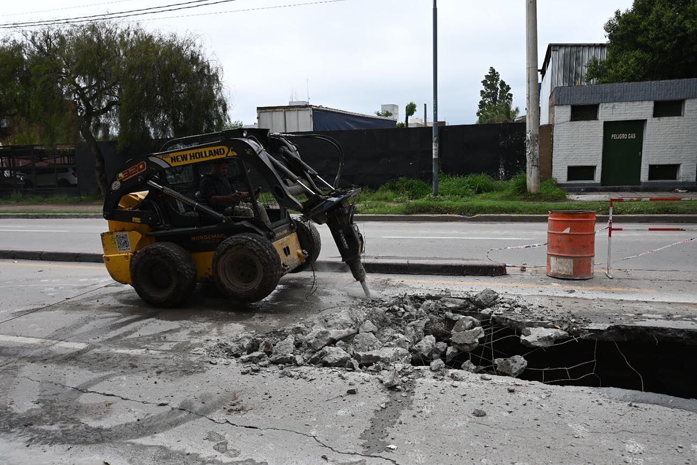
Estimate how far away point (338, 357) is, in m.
4.277
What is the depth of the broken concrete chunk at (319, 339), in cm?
457.0
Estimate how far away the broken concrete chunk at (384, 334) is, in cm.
491.8
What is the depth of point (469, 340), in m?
4.832
